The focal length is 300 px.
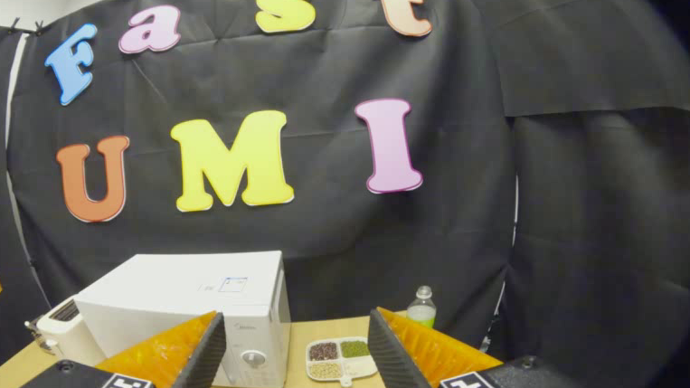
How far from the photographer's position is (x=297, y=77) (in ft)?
2.703

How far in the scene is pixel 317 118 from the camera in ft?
2.761

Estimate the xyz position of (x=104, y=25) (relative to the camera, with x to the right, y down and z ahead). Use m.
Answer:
(-0.854, -0.765, 0.619)

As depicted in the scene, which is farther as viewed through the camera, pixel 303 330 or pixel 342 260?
pixel 342 260

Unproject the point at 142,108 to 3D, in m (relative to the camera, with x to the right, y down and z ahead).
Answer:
(-0.621, -0.322, 0.713)

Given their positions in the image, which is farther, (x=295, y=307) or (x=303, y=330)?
(x=295, y=307)

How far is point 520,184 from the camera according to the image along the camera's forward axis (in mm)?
883

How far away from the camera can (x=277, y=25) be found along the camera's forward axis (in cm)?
79.6

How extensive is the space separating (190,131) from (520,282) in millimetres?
1253

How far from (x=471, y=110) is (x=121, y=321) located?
116.7 cm

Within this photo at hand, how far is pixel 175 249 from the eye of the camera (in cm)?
78.1

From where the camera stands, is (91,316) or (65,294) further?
(65,294)

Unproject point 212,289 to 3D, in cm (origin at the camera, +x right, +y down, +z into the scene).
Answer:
(-25.0, 21.4, 49.3)

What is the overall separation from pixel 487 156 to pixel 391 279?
566 mm

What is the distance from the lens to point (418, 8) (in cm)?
86.3

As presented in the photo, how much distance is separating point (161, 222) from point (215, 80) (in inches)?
21.40

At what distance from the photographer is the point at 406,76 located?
862 mm

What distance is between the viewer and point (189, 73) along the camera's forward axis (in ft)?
2.431

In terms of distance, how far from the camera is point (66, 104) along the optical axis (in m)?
0.632

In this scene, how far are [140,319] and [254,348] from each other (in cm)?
22.6

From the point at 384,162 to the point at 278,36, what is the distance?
22.52 inches
